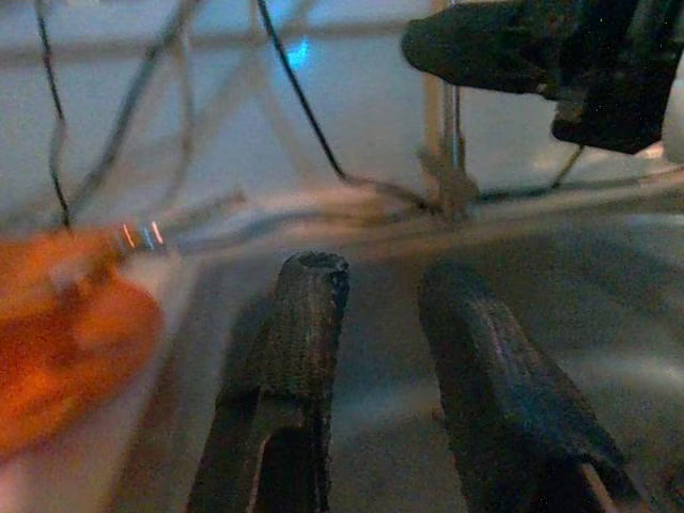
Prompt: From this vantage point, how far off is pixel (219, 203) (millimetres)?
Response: Around 448 millimetres.

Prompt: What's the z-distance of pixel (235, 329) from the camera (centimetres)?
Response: Around 28.6 centimetres.

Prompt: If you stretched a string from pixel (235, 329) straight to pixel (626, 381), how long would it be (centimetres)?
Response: Around 41.4 centimetres.

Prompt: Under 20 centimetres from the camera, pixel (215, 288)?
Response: No.

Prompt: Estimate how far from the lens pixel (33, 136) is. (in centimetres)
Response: Around 38.6 centimetres.

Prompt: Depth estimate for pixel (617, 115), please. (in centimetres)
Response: Around 15.1 centimetres.

